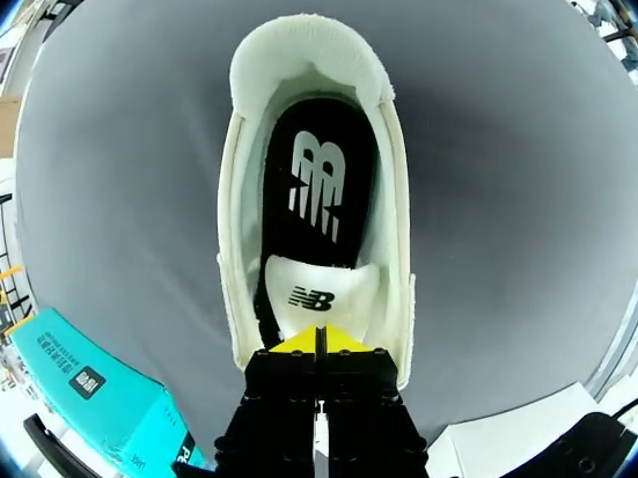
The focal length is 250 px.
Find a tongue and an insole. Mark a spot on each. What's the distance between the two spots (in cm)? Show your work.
Tongue: at (309, 295), depth ≈ 10.5 cm
Insole: at (322, 151), depth ≈ 12.6 cm
Offset across the image ≈ 7.2 cm
Depth offset = 12.6 − 10.5 = 2.1 cm
Total distance = √(offset across the image² + depth offset²) = √(7.2² + 2.1²) = 7.5 cm
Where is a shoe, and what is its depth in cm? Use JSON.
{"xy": [313, 215], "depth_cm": 13.4}
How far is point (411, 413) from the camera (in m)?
0.219
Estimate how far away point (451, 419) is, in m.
0.222
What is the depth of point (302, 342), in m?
0.087
